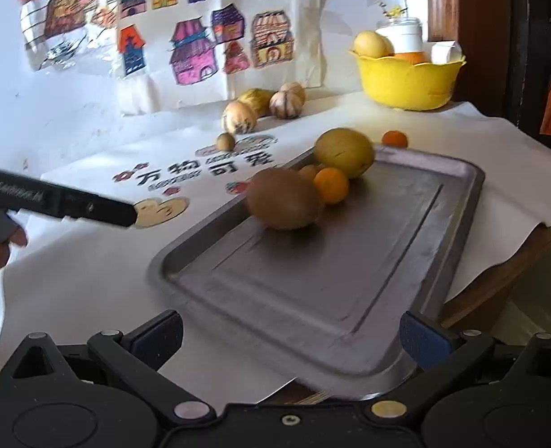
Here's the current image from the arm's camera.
Distance of the point at (394,344) from the lens? Answer: 175 mm
Is distance camera to the point at (535,369) smaller than 100 mm? Answer: yep
What's the distance to the point at (38,72) from the camera position? Answer: 402 mm
Could you figure out which of the point at (326,262) and the point at (490,76) is farther away? Answer: the point at (490,76)
the depth at the point at (78,110)? Answer: 468 mm
Depth to the point at (166,137), please. Answer: 528 mm
Estimate the true distance between the point at (166,137) and the point at (535,369). Answer: 560 mm
